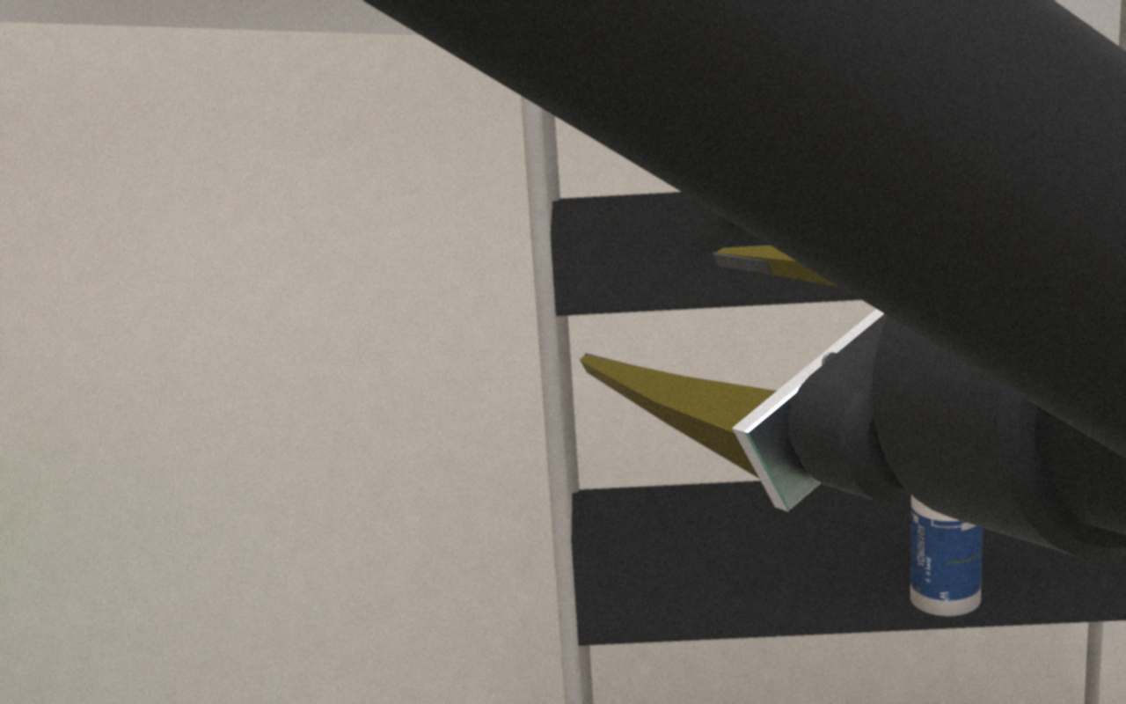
The point at (x=895, y=350) is how far from the camera? Tell me briefly.
Close to 40 cm.
Is the point at (x=867, y=207) set back farther from the camera than the point at (x=625, y=350)?
nope
Check which of the point at (x=1042, y=329) and the point at (x=193, y=568) is farther from the camera. Tell me briefly.
I'd go with the point at (x=193, y=568).
Which is closest to the camera between the point at (x=382, y=268) and the point at (x=537, y=10)? Tell me briefly.
The point at (x=537, y=10) is in front.
